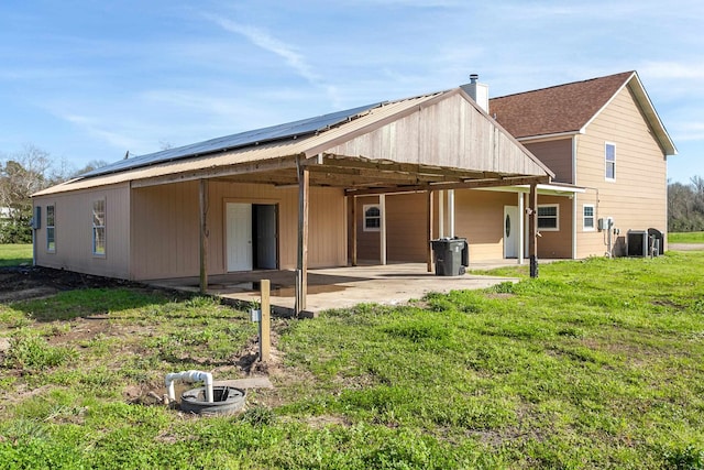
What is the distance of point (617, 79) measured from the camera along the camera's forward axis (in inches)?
837

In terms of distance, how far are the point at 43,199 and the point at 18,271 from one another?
298 centimetres

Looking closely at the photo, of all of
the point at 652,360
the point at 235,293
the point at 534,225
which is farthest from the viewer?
the point at 534,225

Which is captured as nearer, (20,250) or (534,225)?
(534,225)

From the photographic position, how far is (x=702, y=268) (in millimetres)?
15836

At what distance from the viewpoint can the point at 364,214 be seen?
62.8ft

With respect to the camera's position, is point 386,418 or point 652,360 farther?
point 652,360

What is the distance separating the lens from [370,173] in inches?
480

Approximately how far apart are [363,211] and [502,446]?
15543 mm

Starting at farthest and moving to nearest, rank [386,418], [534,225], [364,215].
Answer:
[364,215], [534,225], [386,418]

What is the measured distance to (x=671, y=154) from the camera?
80.5 feet

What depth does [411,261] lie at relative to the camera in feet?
59.5

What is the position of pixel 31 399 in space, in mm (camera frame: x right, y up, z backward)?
(-2691, -1376, -4762)

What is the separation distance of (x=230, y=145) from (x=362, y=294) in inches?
176

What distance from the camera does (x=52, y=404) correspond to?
4578 millimetres

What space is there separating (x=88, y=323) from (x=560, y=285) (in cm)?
855

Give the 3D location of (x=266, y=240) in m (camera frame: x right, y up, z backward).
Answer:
(-2.38, -0.15, -15.82)

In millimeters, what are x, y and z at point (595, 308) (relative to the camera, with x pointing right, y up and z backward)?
(3778, -1143, -8797)

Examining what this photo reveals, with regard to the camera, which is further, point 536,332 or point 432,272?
point 432,272

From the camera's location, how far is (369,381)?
523cm

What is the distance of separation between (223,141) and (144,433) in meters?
10.9

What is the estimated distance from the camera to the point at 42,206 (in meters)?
18.3

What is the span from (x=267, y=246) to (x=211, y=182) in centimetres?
267
